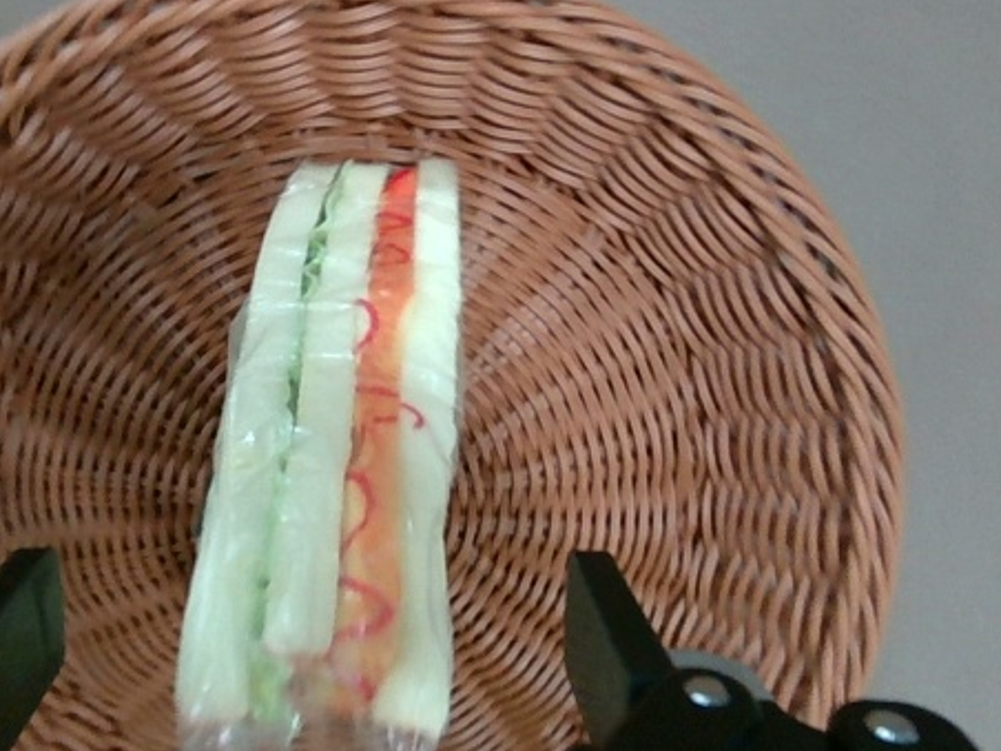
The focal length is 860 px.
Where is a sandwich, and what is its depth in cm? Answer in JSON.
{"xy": [335, 455], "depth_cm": 17.6}
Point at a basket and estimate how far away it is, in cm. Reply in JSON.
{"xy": [3, 322], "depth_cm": 24.5}
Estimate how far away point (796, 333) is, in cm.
22.8
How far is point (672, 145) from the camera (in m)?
0.217
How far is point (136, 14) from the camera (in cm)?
19.8
